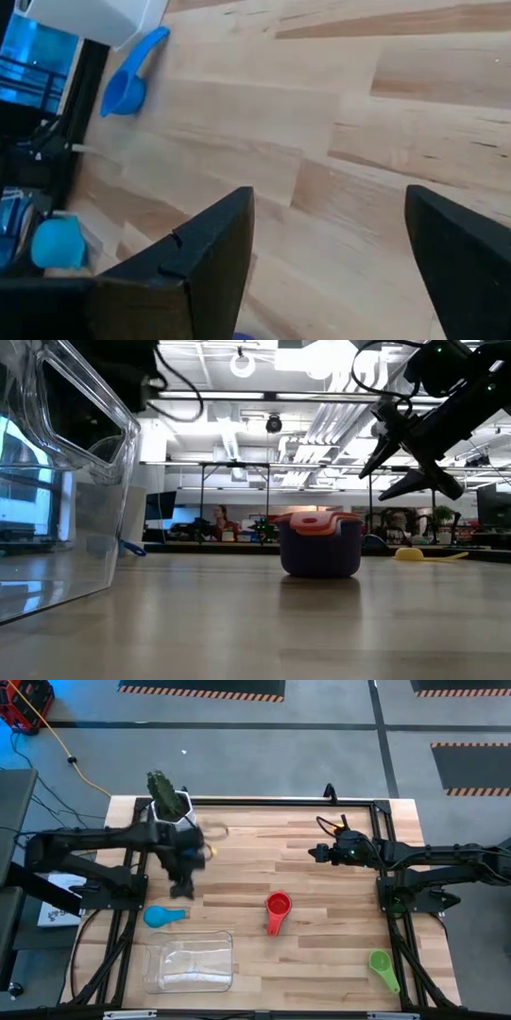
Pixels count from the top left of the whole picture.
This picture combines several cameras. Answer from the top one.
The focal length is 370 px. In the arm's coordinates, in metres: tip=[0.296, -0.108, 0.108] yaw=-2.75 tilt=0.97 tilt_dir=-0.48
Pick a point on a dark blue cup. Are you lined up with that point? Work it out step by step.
Dark blue cup: pixel (133, 72)
Where the gripper would land if lowered vertically: (471, 227)
Error right in the image ~ -0.366 m
Error up in the image ~ 0.209 m
Image right, in the arm's axes = (cos(yaw), sin(yaw)) = (cos(-2.75), sin(-2.75)) = (-0.924, -0.382)
Image up, in the arm's axes = (-sin(yaw), cos(yaw)) = (0.382, -0.924)
Move = error right * image right + error up * image up = -0.366 * (-0.924, -0.382) + 0.209 * (0.382, -0.924) = (0.418, -0.053) m
Target = tip + move = (0.296, -0.108) + (0.418, -0.053) = (0.714, -0.161) m
Length of the move = sqrt(0.418**2 + (-0.053)**2) = 0.421 m
Lined up (within 0.02 m)? 0.421 >= 0.02, so no
